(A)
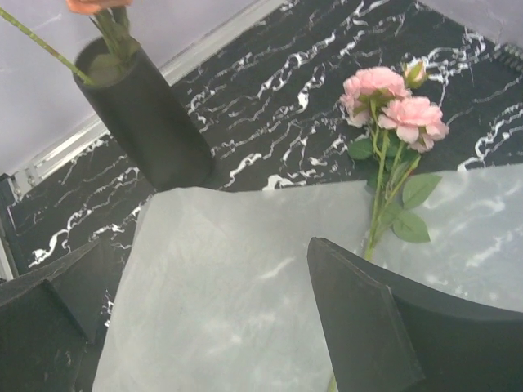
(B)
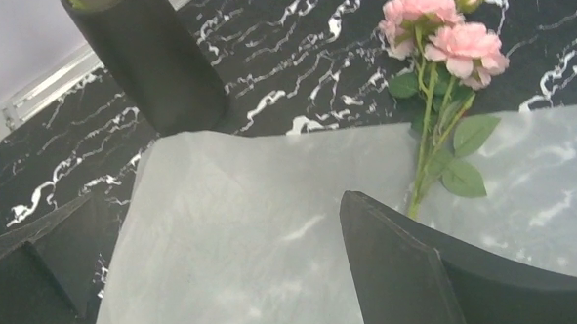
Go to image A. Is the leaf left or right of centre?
Right.
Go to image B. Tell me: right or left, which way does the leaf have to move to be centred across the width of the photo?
Left.
